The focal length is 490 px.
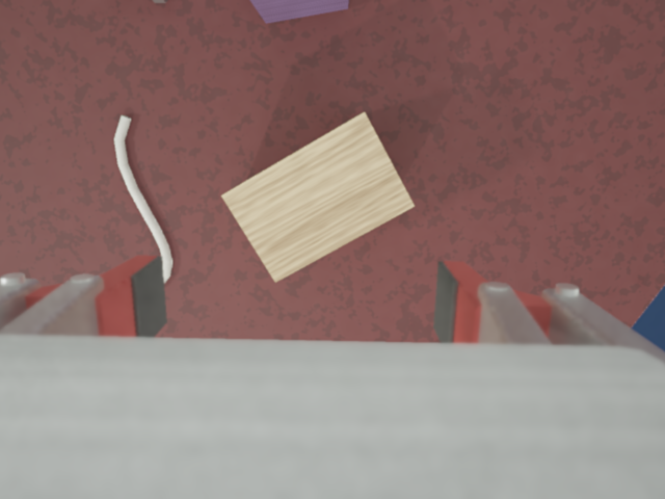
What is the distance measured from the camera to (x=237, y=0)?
308 mm

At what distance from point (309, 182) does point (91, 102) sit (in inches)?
6.68

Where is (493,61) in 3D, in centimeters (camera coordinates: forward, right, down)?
(31.6, 10.3, -12.0)

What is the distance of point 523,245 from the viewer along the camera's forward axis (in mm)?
345

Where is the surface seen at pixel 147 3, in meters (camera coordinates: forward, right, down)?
(0.309, -0.116, -0.154)

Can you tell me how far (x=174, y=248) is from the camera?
347 millimetres

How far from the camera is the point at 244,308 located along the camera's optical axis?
358 mm

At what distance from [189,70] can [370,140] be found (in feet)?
0.46

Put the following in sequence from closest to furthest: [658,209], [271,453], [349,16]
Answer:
[271,453]
[349,16]
[658,209]

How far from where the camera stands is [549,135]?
32.6cm

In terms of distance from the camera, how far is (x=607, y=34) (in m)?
0.31

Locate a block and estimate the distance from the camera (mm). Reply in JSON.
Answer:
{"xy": [319, 198], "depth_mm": 264}

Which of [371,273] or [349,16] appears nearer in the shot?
[349,16]

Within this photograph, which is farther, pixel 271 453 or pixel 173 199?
pixel 173 199

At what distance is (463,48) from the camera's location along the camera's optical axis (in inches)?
12.35

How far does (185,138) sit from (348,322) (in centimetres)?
17.1

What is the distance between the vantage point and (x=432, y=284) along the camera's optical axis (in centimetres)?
35.2

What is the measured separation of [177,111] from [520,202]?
239 mm
